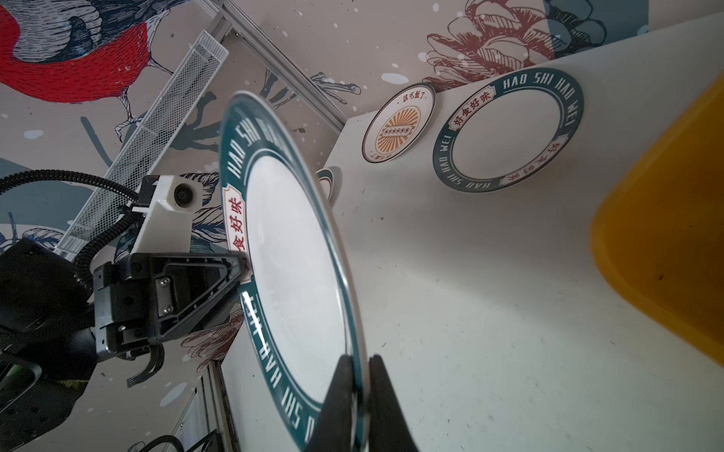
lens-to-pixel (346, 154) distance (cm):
64.7
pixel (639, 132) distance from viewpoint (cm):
23.8
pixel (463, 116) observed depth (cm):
39.6
